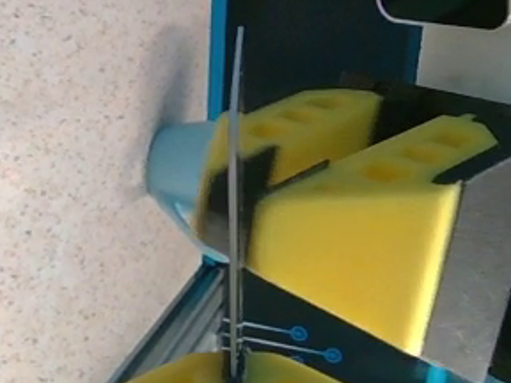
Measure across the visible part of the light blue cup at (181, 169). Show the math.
Real size ≈ 8.5 cm
Opposite edges: (177, 124), (187, 235)
Apparent size = √((187 − 177)² + (235 − 124)²) = 111 px
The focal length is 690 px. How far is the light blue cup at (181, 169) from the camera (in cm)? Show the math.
Distance = focal length × real size ÷ apparent size = 690 × 8.5 ÷ 111 = 52.8 cm
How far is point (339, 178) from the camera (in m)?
0.138
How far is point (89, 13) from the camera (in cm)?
40.1
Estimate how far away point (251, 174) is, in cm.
14.7
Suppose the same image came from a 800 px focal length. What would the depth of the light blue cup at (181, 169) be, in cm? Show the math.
Distance = focal length × real size ÷ apparent size = 800 × 8.5 ÷ 111 = 61.3 cm
